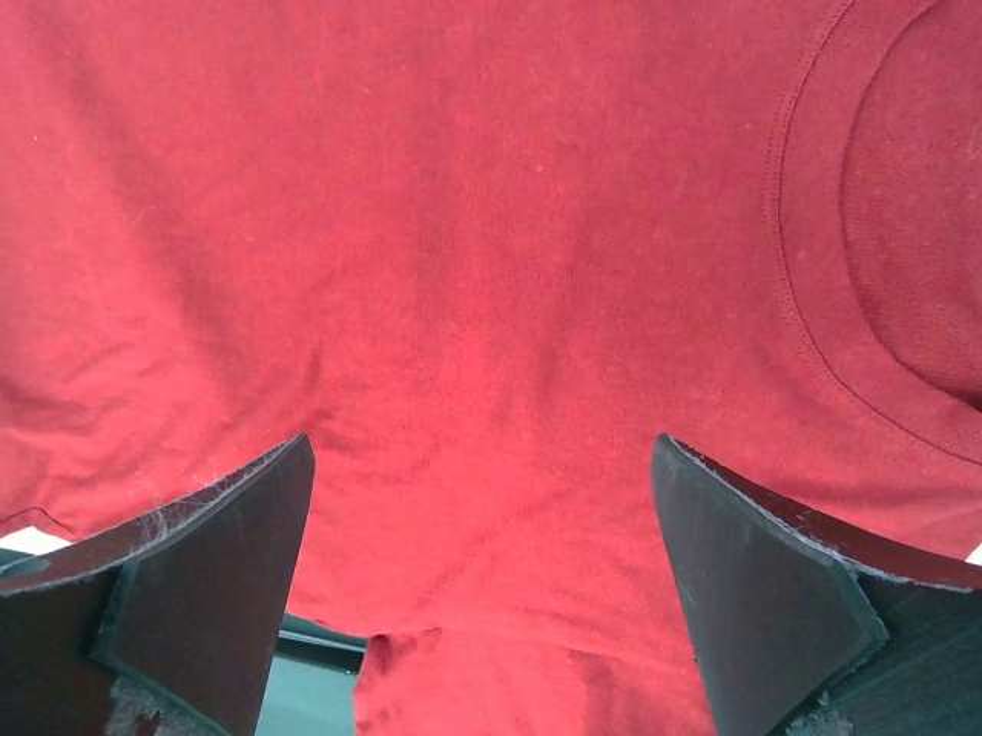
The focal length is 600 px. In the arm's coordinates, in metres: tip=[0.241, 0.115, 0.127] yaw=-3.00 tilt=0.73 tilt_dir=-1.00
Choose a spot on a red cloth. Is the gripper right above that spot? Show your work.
Red cloth: pixel (485, 246)
Going straight down, the gripper lands at: (578, 365)
Error right in the image ≈ -0.040 m
Error up in the image ≈ 0.049 m
Image right, in the arm's axes = (cos(yaw), sin(yaw)) = (cos(-3.00), sin(-3.00)) = (-0.990, -0.141)
Image up, in the arm's axes = (-sin(yaw), cos(yaw)) = (0.141, -0.990)
Move = error right × image right + error up × image up = -0.040 × (-0.990, -0.141) + 0.049 × (0.141, -0.990) = (0.047, -0.043) m
Target = tip + move = (0.241, 0.115) + (0.047, -0.043) = (0.288, 0.072) m
Distance to move = √(0.047² + (-0.043)²) = 0.064 m
Lined up (within 0.02 m)? 0.064 ≥ 0.02, so no
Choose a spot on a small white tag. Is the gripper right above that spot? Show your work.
Small white tag: pixel (28, 540)
Going straight down, the gripper lands at: (578, 365)
Error right in the image ≈ -0.388 m
Error up in the image ≈ -0.154 m
Image right, in the arm's axes = (cos(yaw), sin(yaw)) = (cos(-3.00), sin(-3.00)) = (-0.990, -0.141)
Image up, in the arm's axes = (-sin(yaw), cos(yaw)) = (0.141, -0.990)
Move = error right × image right + error up × image up = -0.388 × (-0.990, -0.141) + (-0.154) × (0.141, -0.990) = (0.362, 0.207) m
Target = tip + move = (0.241, 0.115) + (0.362, 0.207) = (0.603, 0.322) m
Distance to move = √(0.362² + 0.207²) = 0.417 m
Lined up (within 0.02 m)? 0.417 ≥ 0.02, so no
